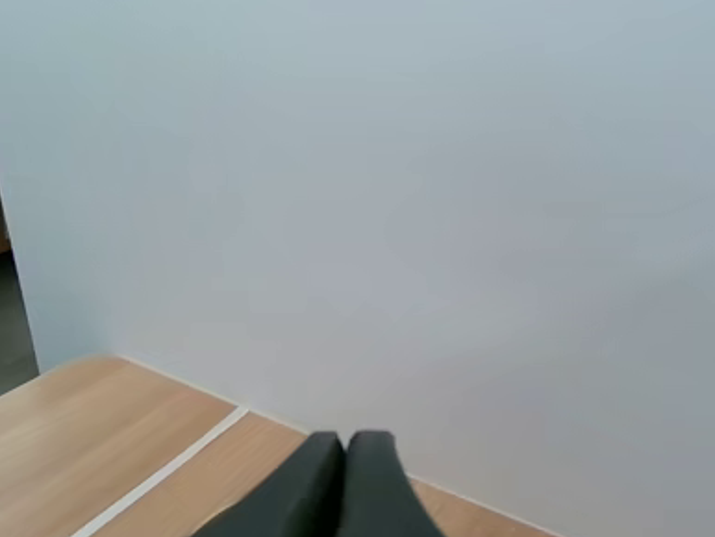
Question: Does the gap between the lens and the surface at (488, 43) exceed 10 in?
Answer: Yes

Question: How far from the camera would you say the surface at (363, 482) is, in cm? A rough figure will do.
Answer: That's 10 cm.

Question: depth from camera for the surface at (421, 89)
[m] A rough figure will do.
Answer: The depth is 0.52 m.

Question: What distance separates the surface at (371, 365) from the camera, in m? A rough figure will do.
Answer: 0.65 m from the camera.

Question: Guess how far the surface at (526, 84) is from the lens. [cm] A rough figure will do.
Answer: Approximately 47 cm.

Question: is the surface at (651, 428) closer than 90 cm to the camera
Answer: Yes

